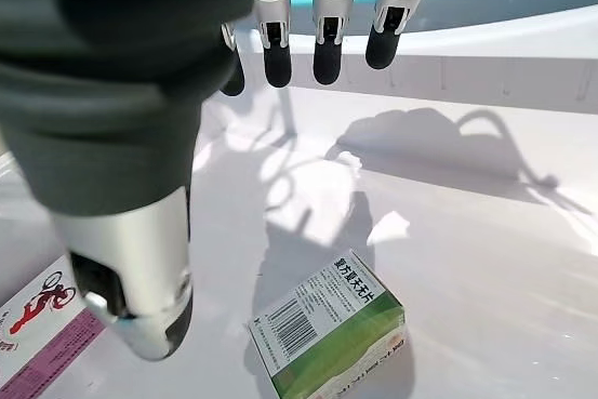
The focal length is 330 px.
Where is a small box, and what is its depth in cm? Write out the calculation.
Location: (326, 330)
Endpoints: (270, 377), (387, 289)
Apparent size = √((387 − 270)² + (377 − 289)²) = 146 px
Real size ≈ 6.5 cm
Depth = focal length × real size ÷ apparent size = 330 × 6.5 ÷ 146 = 14.7 cm
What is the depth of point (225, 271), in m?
0.249
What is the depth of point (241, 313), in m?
0.223
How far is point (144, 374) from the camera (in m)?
0.207
